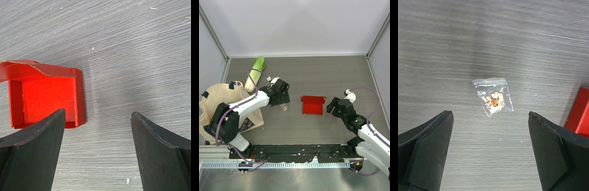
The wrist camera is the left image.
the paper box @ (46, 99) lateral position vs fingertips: left 8.8cm
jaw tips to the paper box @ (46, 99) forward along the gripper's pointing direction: 7.9cm
